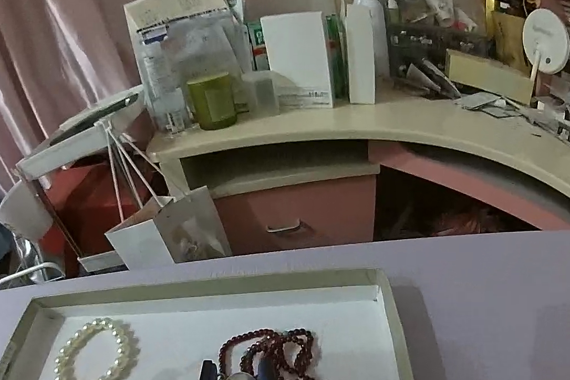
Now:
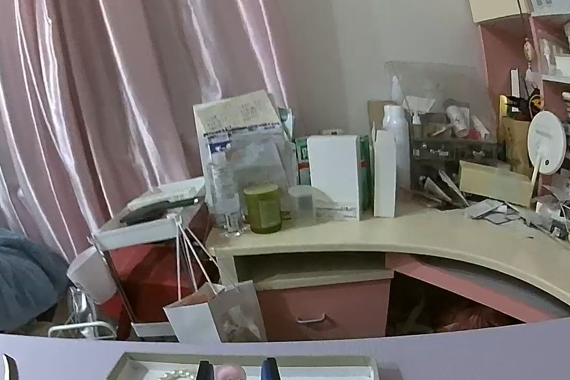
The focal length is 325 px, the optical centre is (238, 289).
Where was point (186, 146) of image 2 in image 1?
[124, 55]
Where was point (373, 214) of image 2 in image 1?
[349, 100]
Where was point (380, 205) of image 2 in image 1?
[357, 91]
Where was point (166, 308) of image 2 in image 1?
[108, 233]
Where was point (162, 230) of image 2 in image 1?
[90, 142]
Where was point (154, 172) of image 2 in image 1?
[92, 89]
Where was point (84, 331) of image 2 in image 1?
[33, 276]
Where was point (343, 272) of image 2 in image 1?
[317, 168]
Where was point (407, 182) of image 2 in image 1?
[386, 70]
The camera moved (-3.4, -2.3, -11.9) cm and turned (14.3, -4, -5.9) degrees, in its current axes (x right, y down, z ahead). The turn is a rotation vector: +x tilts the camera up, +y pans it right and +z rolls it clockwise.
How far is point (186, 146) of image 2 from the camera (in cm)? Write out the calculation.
Match in image 1: (124, 55)
Lens distortion: too large to triangulate
Estimated depth ≈ 91.5 cm
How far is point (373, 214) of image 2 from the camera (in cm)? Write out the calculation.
Match in image 1: (349, 100)
Lens distortion: too large to triangulate
Estimated depth ≈ 69.6 cm
